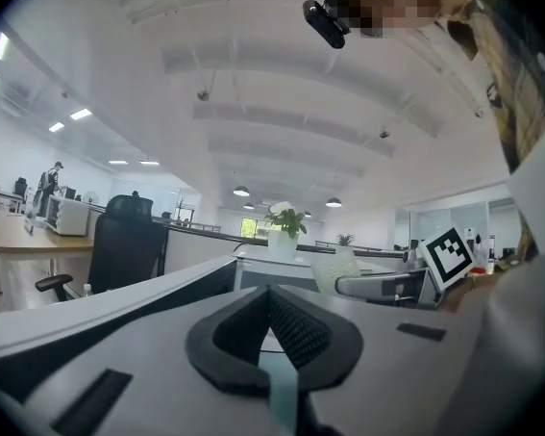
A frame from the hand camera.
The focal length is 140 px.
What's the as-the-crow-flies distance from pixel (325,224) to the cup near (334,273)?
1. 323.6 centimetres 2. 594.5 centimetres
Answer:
2.
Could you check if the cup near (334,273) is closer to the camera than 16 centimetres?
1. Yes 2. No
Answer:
2.
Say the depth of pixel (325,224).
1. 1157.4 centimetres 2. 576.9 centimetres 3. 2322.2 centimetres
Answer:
2.
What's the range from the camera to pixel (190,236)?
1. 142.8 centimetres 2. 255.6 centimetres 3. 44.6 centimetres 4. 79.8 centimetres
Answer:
4.
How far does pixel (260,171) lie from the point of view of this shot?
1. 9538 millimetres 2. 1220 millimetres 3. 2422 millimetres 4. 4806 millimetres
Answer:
4.
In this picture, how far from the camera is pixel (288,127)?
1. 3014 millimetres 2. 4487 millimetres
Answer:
1.
